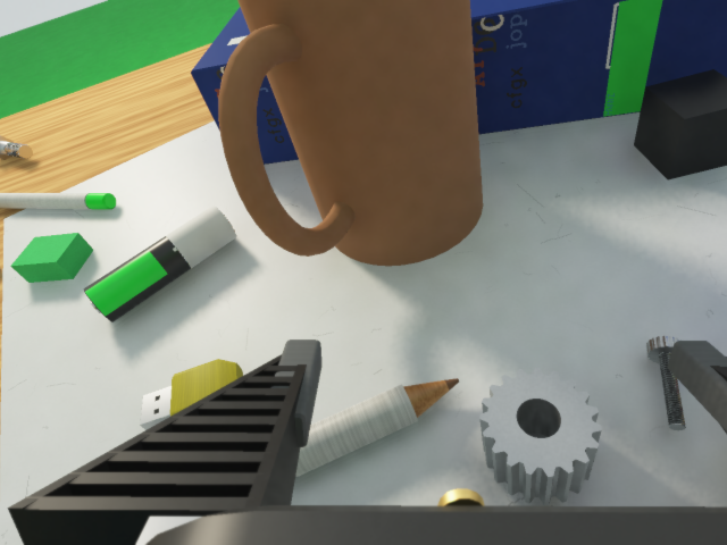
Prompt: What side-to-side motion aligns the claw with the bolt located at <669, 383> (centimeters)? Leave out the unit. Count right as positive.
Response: 5.5

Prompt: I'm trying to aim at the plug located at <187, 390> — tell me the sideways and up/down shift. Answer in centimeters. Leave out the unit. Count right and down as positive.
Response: (-9.1, 4.3)

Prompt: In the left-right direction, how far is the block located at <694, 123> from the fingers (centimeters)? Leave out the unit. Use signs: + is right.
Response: 9.2

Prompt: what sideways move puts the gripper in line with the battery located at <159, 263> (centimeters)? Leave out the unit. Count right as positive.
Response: -12.1

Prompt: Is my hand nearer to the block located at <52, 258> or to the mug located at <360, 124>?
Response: mug

